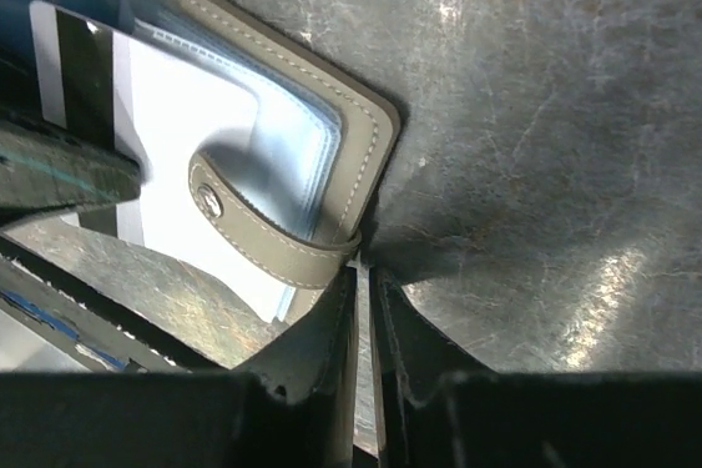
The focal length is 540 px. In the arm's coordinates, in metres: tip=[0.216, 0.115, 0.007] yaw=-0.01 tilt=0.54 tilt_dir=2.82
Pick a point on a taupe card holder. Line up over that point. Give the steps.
Taupe card holder: at (299, 261)
Spot straight below the gripper: (370, 268)
Error right in the image ≈ -0.012 m
Error up in the image ≈ 0.010 m
Image right, in the arm's axes = (cos(yaw), sin(yaw)) = (cos(-0.01), sin(-0.01)) = (1.000, -0.010)
Image up, in the arm's axes = (-sin(yaw), cos(yaw)) = (0.010, 1.000)
Move = error right × image right + error up × image up = -0.012 × (1.000, -0.010) + 0.010 × (0.010, 1.000) = (-0.012, 0.010) m
New position = tip + move = (0.216, 0.115) + (-0.012, 0.010) = (0.204, 0.125) m
Length of the move = √((-0.012)² + 0.010²) = 0.016 m
Lined up before moving (within 0.02 m)? 0.016 < 0.02, so yes
